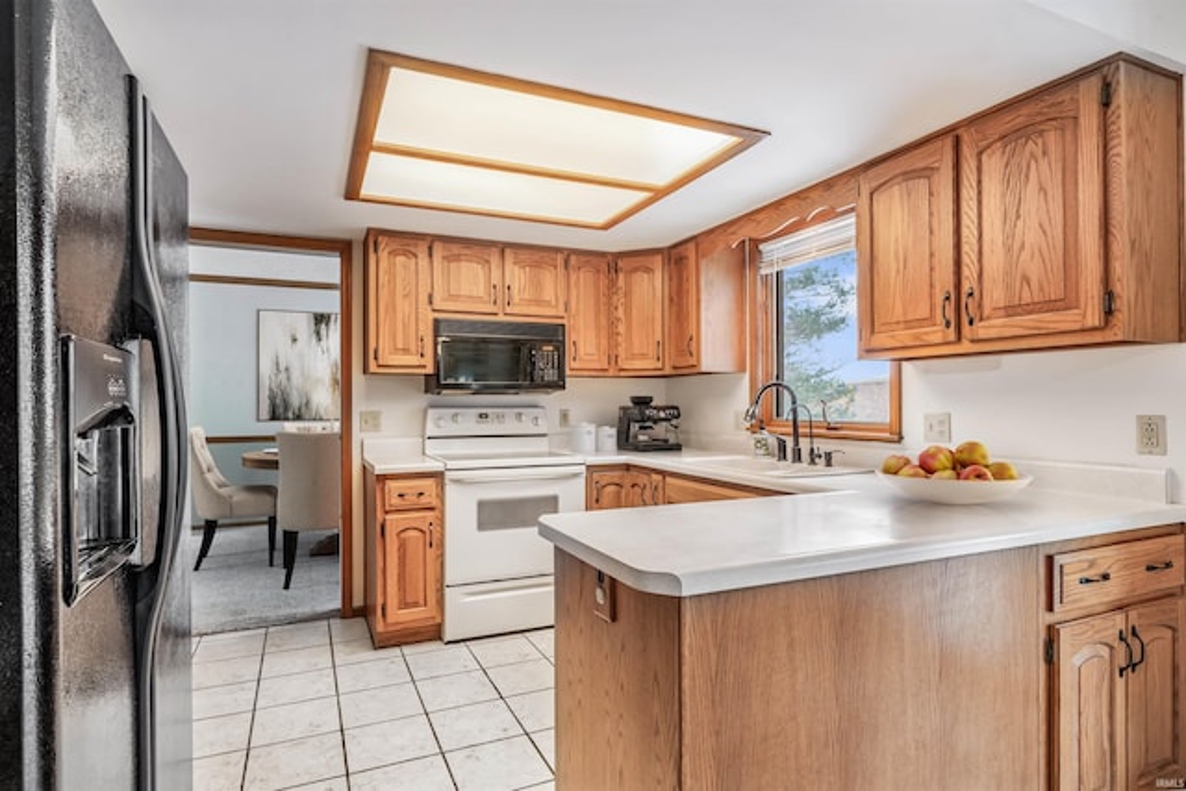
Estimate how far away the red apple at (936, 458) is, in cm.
182.0
